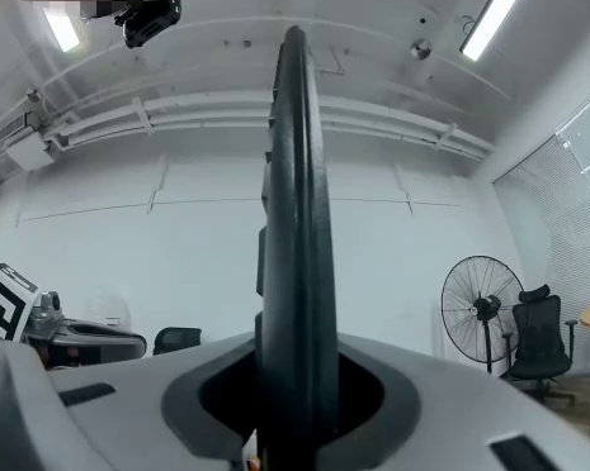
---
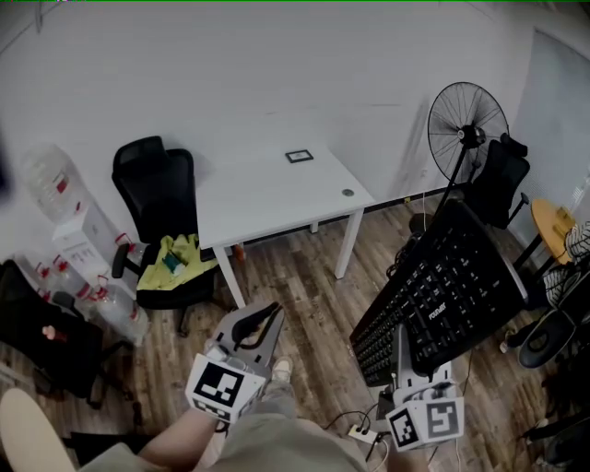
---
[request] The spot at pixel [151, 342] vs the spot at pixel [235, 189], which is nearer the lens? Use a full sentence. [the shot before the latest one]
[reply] Between the spot at pixel [151, 342] and the spot at pixel [235, 189], the one more in the foreground is the spot at pixel [151, 342].
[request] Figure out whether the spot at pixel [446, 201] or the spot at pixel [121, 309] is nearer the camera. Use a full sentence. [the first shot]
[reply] From the camera's viewpoint, the closer of the spot at pixel [121, 309] and the spot at pixel [446, 201] is the spot at pixel [121, 309].
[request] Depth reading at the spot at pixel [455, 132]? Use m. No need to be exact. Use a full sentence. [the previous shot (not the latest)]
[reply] In camera coordinates, the spot at pixel [455, 132] has a depth of 1.4 m.
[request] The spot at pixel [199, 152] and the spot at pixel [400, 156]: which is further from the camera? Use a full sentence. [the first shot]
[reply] Out of the spot at pixel [199, 152] and the spot at pixel [400, 156], the one further from the camera is the spot at pixel [400, 156].
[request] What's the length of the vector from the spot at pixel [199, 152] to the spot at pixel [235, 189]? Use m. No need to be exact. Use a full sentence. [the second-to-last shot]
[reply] The distance separating the spot at pixel [199, 152] and the spot at pixel [235, 189] is roughly 0.6 m.
